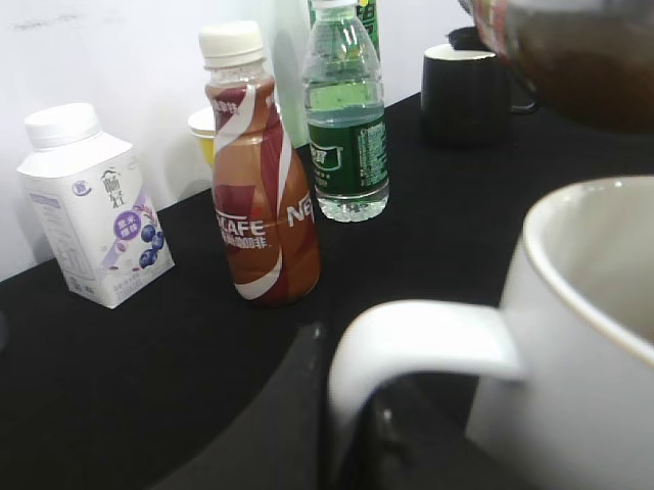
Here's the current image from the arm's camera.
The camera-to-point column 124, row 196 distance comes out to 32.1 centimetres.
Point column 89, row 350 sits 29.2 centimetres from the camera.
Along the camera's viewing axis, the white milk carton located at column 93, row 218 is 30.7 centimetres out.
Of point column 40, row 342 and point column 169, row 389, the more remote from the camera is point column 40, row 342.
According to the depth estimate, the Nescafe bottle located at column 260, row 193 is 27.3 centimetres from the camera.
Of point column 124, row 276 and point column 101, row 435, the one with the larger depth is point column 124, row 276.
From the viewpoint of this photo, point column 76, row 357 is 28.8 centimetres away.
